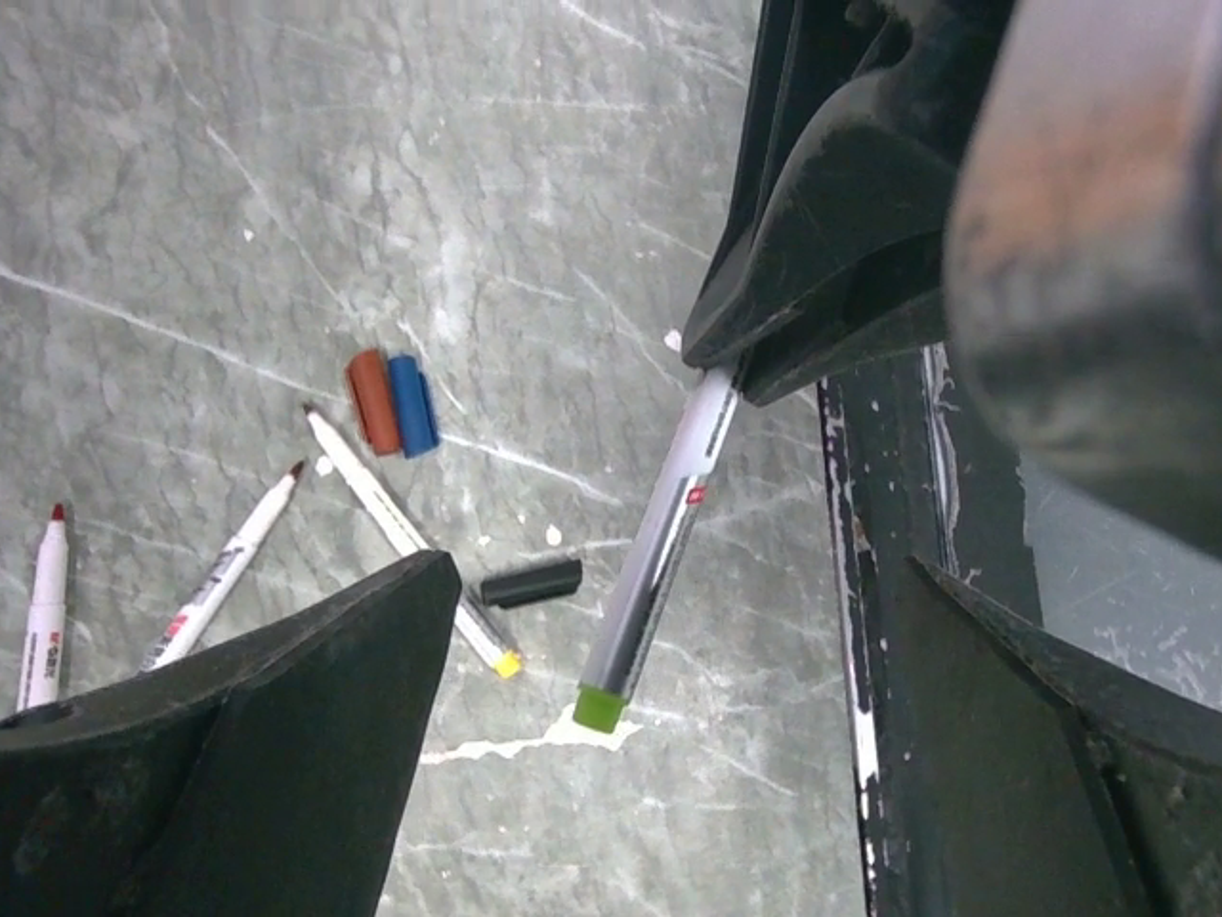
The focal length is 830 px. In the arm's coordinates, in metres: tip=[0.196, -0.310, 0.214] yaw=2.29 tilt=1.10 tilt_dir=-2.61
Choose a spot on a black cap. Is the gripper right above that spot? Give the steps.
Black cap: pixel (529, 581)
Going straight down, the gripper lands at: (655, 564)
Gap right in the picture: about -0.001 m
Gap up in the picture: about 0.002 m
Picture right, in the arm's axes = (cos(yaw), sin(yaw)) = (cos(2.29), sin(2.29)) = (-0.659, 0.752)
Picture up, in the arm's axes = (-sin(yaw), cos(yaw)) = (-0.752, -0.659)
Move = gap right * picture right + gap up * picture up = -0.001 * (-0.659, 0.752) + 0.002 * (-0.752, -0.659) = (-0.001, -0.002) m
New position = tip + move = (0.196, -0.310) + (-0.001, -0.002) = (0.195, -0.312) m
Length of the move = sqrt((-0.001)^2 + (-0.002)^2) = 0.002 m
Lined up (within 0.02 m)? 0.002 < 0.02, so yes
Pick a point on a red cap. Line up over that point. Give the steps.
Red cap: pixel (371, 402)
Going straight down, the gripper lands at: (655, 564)
Gap right in the picture: about -0.067 m
Gap up in the picture: about 0.071 m
Picture right, in the arm's axes = (cos(yaw), sin(yaw)) = (cos(2.29), sin(2.29)) = (-0.659, 0.752)
Picture up, in the arm's axes = (-sin(yaw), cos(yaw)) = (-0.752, -0.659)
Move = gap right * picture right + gap up * picture up = -0.067 * (-0.659, 0.752) + 0.071 * (-0.752, -0.659) = (-0.009, -0.097) m
New position = tip + move = (0.196, -0.310) + (-0.009, -0.097) = (0.187, -0.407) m
Length of the move = sqrt((-0.009)^2 + (-0.097)^2) = 0.097 m
Already lined up (within 0.02 m)? 0.097 >= 0.02, so no
